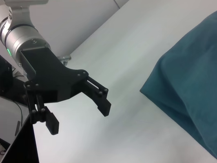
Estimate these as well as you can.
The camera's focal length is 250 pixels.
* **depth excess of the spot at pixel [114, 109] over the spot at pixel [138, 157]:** 11.4 centimetres.
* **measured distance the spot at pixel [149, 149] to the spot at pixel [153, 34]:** 30.5 centimetres.
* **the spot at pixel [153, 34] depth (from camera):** 57.6 centimetres.
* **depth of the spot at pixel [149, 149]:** 35.5 centimetres.
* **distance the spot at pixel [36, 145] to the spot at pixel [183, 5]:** 46.4 centimetres.
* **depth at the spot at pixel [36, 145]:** 55.9 centimetres.
